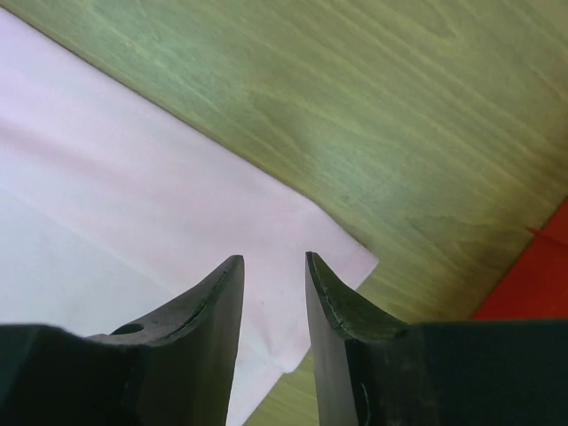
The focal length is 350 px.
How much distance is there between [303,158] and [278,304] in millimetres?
105

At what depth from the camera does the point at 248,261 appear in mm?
244

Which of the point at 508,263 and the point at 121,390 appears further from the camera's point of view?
the point at 508,263

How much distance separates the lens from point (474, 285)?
24.9 centimetres

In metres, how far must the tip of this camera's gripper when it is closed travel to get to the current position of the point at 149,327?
0.078

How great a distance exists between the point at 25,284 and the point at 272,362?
187mm

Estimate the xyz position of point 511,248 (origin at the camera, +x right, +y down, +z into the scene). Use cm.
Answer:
(15.7, 2.3, 24.2)

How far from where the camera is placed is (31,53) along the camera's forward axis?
212 mm

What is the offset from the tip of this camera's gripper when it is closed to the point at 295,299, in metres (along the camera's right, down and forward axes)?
(0.012, 0.041, 0.102)

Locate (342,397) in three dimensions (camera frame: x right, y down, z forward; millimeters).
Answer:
(10, 32, 62)

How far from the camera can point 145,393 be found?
0.054m

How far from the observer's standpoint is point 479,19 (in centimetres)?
20.8

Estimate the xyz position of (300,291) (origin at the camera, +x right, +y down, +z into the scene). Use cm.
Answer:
(1.0, 5.4, 24.9)

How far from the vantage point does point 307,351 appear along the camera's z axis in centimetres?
26.1

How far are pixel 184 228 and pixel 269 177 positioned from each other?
0.222 feet

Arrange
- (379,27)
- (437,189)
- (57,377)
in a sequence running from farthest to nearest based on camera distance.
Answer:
(437,189)
(379,27)
(57,377)

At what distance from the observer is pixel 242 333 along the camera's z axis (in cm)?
25.7

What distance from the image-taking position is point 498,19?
20.8 centimetres

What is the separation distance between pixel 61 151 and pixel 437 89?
0.243 m

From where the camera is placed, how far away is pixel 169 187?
23.1cm

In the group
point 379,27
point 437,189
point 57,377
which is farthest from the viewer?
point 437,189

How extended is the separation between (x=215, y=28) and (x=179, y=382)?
8.11 inches

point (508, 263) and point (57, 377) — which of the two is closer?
point (57, 377)

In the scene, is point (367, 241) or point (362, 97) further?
point (367, 241)

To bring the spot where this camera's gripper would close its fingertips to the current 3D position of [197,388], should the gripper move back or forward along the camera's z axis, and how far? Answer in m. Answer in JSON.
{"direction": "back", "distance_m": 0.077}

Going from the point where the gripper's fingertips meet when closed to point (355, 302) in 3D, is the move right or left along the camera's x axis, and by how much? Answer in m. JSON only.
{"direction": "right", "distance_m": 0.023}

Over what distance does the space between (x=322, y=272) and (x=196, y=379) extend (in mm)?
58
